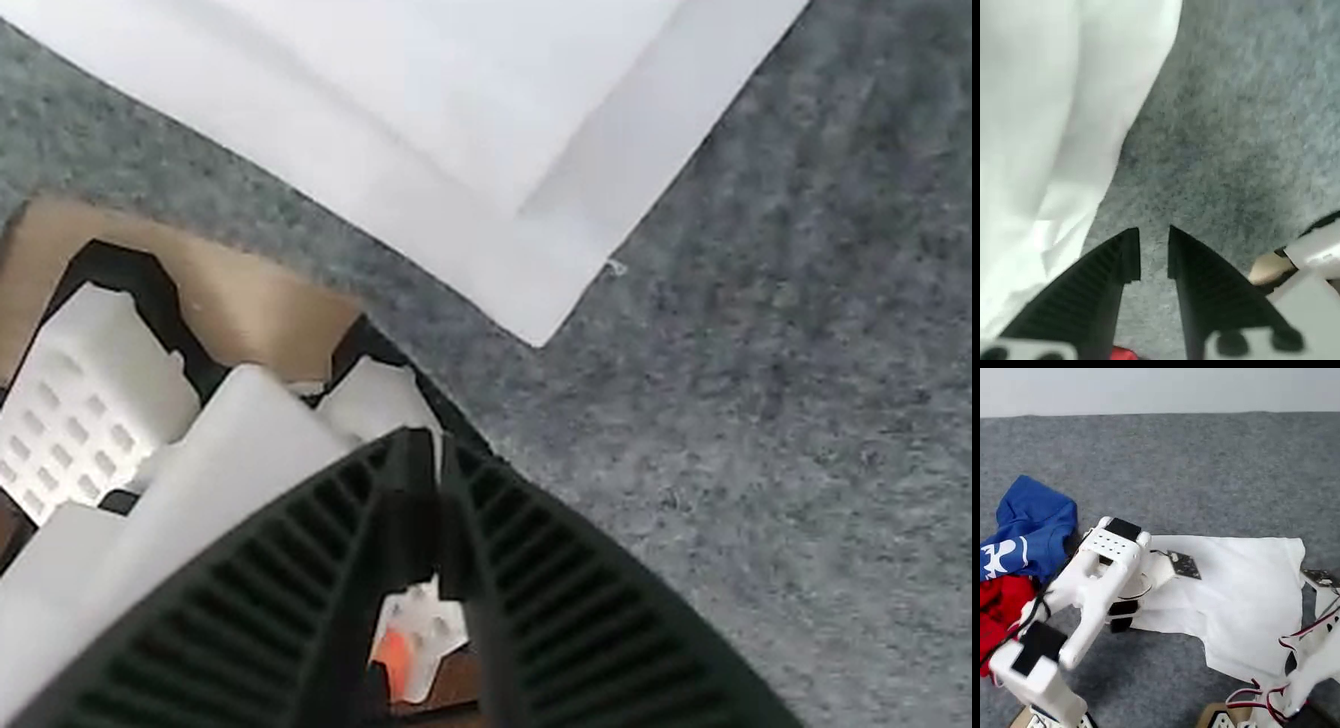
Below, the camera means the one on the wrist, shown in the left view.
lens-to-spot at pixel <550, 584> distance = 0.10m.
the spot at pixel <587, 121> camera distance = 0.14m.
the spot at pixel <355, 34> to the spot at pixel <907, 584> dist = 0.13m.
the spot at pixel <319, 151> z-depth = 0.15m.
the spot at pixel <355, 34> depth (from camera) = 0.14m.
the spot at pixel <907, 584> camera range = 0.18m.
